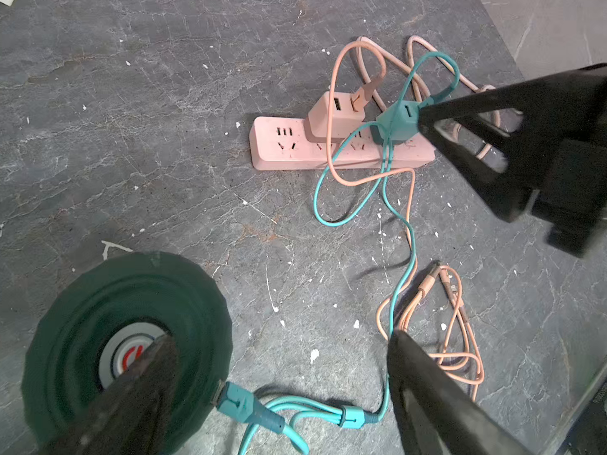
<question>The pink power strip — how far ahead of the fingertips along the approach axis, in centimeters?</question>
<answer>19.6</answer>
